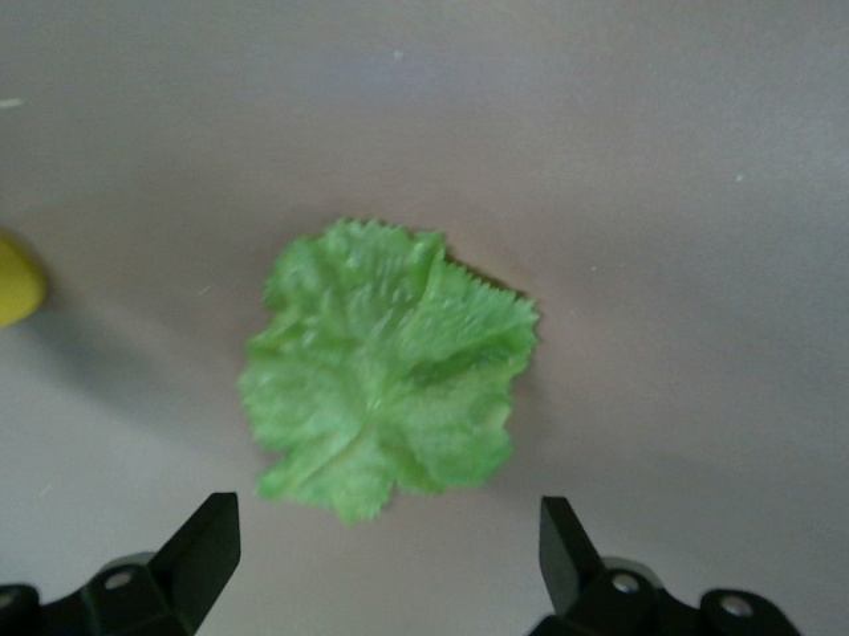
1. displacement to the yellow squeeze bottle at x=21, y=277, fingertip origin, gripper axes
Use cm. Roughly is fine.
Left by 18 cm, up by 7 cm, forward by 9 cm.
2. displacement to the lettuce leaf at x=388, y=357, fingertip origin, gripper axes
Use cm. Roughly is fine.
Left by 0 cm, up by 4 cm, forward by 4 cm.
